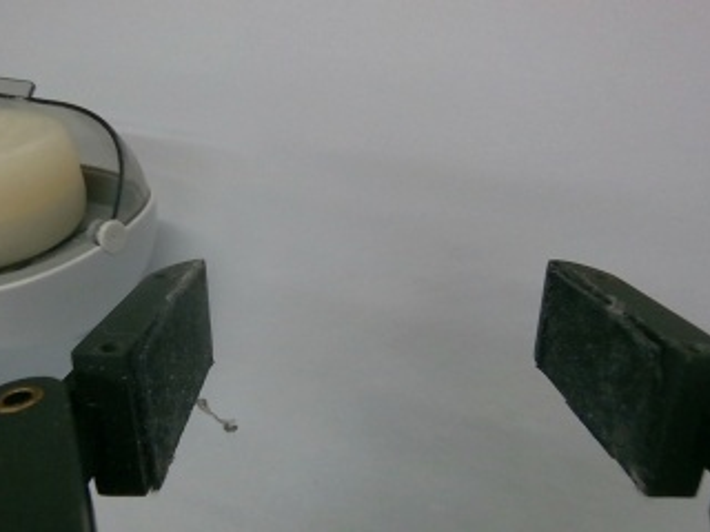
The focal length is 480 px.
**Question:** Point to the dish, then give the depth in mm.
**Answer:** (34, 289), 132 millimetres

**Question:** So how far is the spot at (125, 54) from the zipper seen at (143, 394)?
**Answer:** no zipper in view

